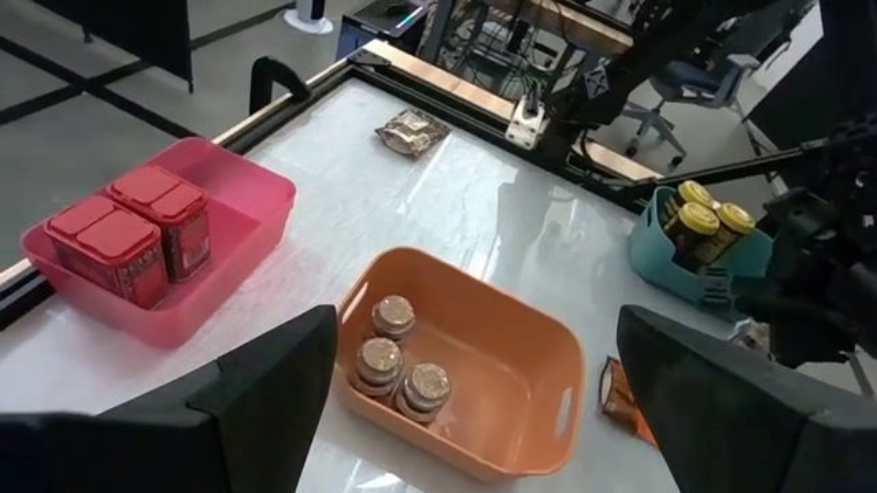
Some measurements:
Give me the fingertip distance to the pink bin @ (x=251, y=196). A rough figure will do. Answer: About 16 in straight-line.
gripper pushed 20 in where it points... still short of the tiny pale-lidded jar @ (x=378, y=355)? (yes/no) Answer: No
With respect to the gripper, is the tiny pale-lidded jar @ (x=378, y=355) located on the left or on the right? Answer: Looks like left.
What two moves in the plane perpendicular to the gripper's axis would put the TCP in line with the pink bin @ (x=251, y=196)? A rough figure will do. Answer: Move 8 in left and 2 in down.
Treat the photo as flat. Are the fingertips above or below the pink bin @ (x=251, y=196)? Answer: The fingertips appear below the pink bin @ (x=251, y=196) in the photo.
